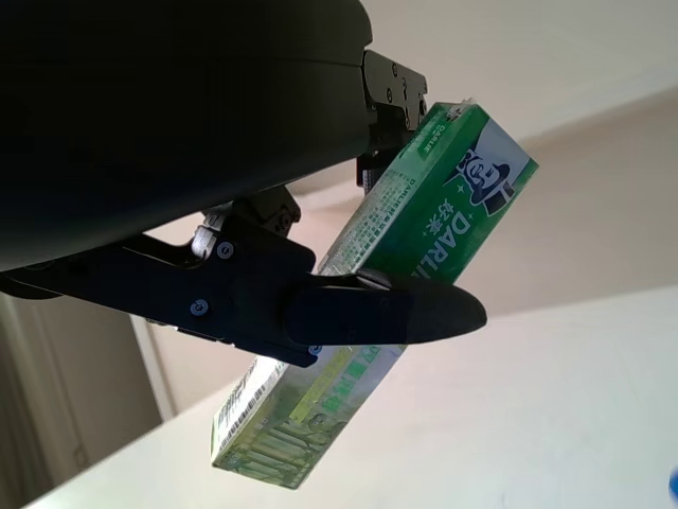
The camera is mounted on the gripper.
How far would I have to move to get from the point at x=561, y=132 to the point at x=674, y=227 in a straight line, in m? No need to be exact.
0.15
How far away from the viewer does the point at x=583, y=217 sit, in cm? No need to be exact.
47
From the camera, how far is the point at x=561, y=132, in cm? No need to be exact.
47
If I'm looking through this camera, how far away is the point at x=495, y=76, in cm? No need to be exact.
52
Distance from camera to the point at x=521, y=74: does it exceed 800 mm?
No.
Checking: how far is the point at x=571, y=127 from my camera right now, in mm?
469
